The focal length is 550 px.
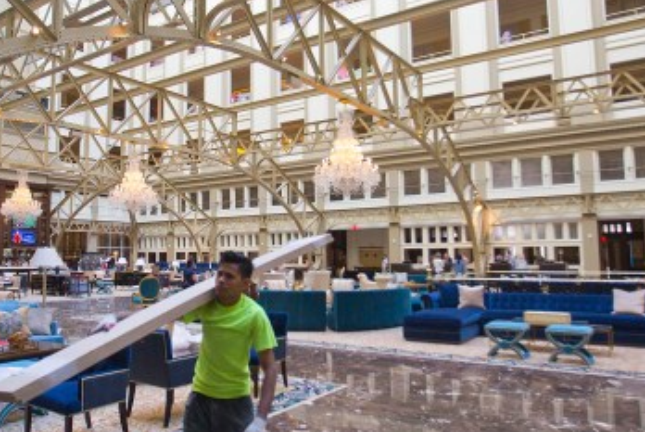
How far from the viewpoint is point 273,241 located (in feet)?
81.6

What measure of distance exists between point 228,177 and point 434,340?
1333cm

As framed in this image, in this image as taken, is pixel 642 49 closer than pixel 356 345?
No

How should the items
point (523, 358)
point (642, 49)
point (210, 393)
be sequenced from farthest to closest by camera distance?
1. point (642, 49)
2. point (523, 358)
3. point (210, 393)

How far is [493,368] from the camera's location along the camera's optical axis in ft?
24.8

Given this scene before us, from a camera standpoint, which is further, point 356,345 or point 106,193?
point 106,193

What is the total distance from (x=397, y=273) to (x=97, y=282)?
11.1 meters

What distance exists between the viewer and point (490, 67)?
18.9 metres

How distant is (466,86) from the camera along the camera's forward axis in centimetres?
1934

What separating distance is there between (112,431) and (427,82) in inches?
708

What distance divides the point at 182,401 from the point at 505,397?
3.37 meters

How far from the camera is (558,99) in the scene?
45.8 ft

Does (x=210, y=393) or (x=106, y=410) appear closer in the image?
(x=210, y=393)

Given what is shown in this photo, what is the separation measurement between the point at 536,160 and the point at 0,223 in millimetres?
20816

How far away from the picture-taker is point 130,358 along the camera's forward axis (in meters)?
4.88

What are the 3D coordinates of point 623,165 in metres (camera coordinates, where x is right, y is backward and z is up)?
(9.52, -18.43, 1.61)

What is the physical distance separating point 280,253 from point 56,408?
2.60 meters

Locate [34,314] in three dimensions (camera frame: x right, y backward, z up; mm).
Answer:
(-3504, -6369, -1191)

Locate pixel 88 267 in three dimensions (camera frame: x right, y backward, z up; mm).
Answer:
(-10485, -23567, -2310)

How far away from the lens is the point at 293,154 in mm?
21014

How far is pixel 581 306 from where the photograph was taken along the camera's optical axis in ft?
32.8

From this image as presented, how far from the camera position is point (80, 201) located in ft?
83.9

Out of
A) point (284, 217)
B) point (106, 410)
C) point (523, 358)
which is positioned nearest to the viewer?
point (106, 410)
